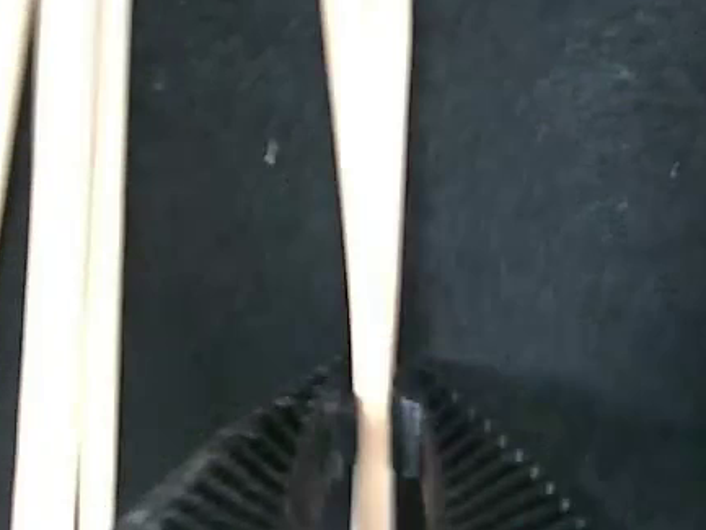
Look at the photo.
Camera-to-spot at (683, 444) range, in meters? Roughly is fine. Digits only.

0.13

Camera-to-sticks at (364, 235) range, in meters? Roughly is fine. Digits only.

0.12

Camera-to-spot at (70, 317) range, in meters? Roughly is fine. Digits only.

0.12

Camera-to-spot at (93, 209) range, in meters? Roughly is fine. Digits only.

0.12

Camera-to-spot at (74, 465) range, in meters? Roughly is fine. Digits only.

0.13

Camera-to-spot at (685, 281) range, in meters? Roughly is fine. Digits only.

0.12

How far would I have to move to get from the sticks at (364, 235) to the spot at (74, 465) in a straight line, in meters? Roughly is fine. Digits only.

0.07

